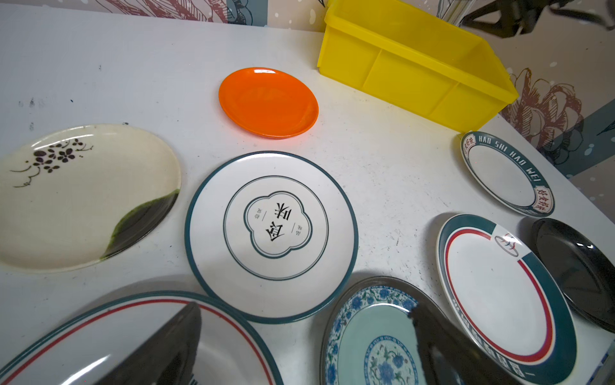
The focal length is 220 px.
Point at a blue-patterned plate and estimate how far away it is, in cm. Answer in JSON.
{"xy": [370, 353], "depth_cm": 20.3}
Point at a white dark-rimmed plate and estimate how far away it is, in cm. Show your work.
Position in the image: (272, 238)
Edges: (198, 188), (344, 282)
Span in pixels = sqrt((344 - 198)^2 + (282 - 188)^2) = 174 px
Real span ≈ 17.8 cm
Depth = focal length * real span / span in pixels = 220 * 17.8 / 174 = 22.5 cm
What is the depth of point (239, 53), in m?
0.407
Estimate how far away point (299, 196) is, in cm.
27.2
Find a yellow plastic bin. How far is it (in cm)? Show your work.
Position in the image: (391, 51)
Edges: (326, 22), (513, 101)
Span in pixels = sqrt((513 - 326)^2 + (101 - 22)^2) = 203 px
Real span ≈ 35.5 cm
Depth = focal length * real span / span in pixels = 220 * 35.5 / 203 = 38.5 cm
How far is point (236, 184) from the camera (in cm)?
25.5
